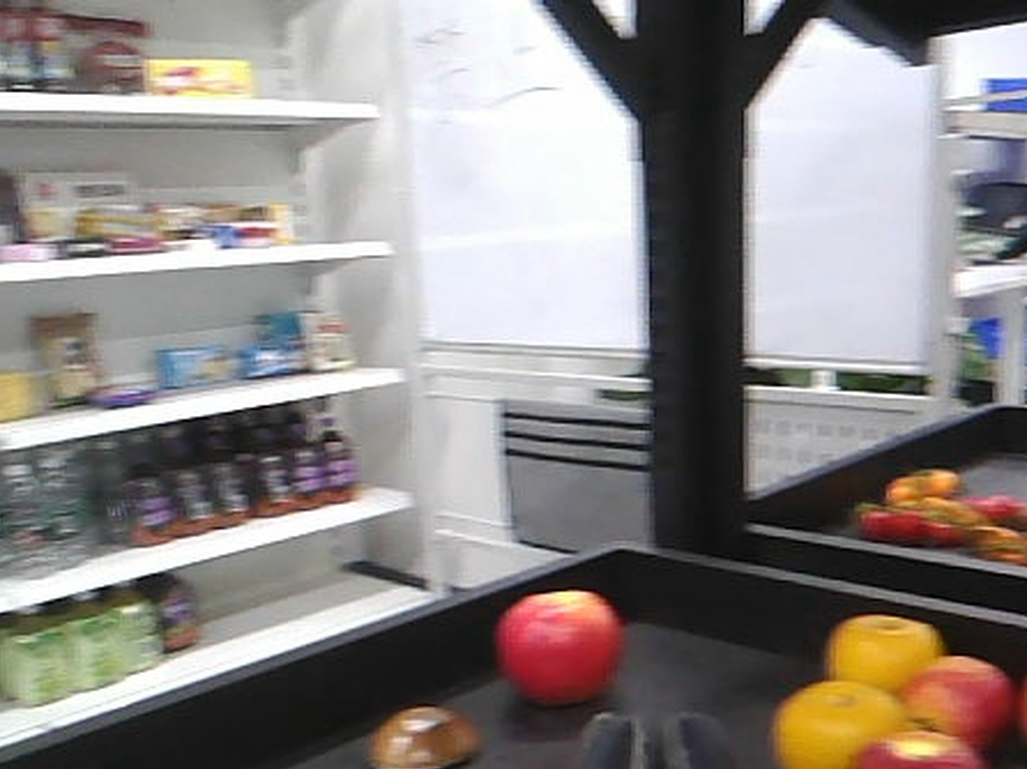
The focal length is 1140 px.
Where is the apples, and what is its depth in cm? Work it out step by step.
Location: (563, 643)
Endpoints: (496, 646), (622, 646)
Size in the image = 622 − 496 = 126 px
Actual size ≈ 9.8 cm
Depth = focal length × actual size ÷ size in the image = 1140 × 9.8 ÷ 126 = 88.7 cm
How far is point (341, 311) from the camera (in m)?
2.989
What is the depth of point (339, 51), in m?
2.760
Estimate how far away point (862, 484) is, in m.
1.390
